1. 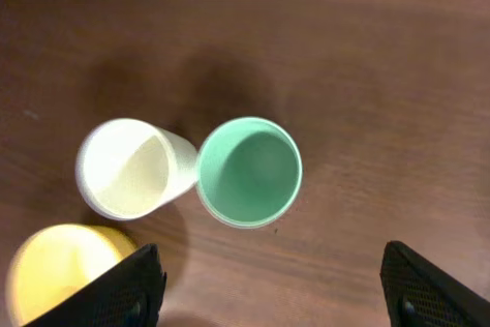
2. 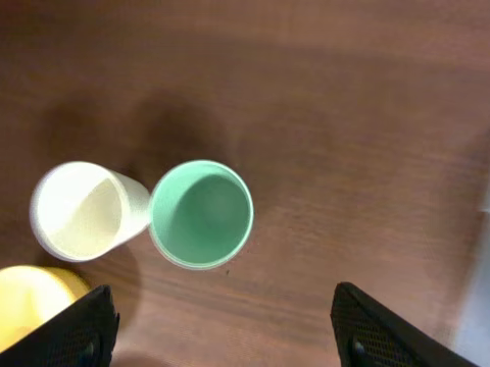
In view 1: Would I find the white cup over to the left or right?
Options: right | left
left
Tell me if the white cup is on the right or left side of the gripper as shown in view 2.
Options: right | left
left
